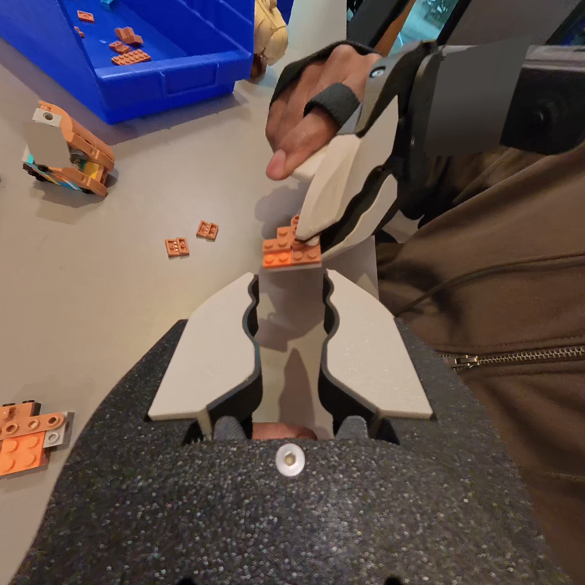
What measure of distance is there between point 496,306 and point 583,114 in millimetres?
136

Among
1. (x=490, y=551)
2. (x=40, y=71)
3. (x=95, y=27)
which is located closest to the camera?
(x=490, y=551)

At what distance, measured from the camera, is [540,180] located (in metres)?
0.23

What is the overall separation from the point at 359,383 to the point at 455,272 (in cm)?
23.3

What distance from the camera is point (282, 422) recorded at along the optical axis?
0.589 ft

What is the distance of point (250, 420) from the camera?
0.559 ft

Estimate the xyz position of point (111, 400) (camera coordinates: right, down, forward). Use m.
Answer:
(-0.048, 0.029, 0.065)

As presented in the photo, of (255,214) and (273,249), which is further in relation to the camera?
(255,214)

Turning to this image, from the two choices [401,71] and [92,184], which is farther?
[92,184]

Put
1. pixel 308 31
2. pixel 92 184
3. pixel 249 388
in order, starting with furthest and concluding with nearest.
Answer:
pixel 308 31 > pixel 92 184 > pixel 249 388

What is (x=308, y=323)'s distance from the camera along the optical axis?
0.737 feet

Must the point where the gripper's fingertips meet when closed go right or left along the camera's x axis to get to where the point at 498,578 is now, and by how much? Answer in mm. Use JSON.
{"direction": "right", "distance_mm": 31}

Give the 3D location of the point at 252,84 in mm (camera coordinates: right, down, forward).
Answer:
(-63, -323, 382)

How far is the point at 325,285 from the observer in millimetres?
121

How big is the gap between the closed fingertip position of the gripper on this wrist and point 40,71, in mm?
362

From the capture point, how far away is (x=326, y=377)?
7.2 centimetres

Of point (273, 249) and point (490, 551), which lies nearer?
point (490, 551)

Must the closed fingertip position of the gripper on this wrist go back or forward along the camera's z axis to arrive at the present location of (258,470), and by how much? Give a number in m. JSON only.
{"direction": "back", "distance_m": 0.096}

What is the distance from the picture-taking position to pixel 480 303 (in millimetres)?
219

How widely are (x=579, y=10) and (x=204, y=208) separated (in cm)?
88.9

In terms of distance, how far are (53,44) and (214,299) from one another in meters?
0.29

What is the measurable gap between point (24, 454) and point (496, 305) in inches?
12.98

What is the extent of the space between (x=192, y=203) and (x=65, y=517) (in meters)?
0.24

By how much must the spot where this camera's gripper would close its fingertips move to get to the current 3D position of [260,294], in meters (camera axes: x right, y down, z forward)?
(-0.029, 0.011, 0.078)

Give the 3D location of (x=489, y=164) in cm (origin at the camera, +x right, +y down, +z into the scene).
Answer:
(23.7, -15.4, 29.5)

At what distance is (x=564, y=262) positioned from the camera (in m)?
0.19

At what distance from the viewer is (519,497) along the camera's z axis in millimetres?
48
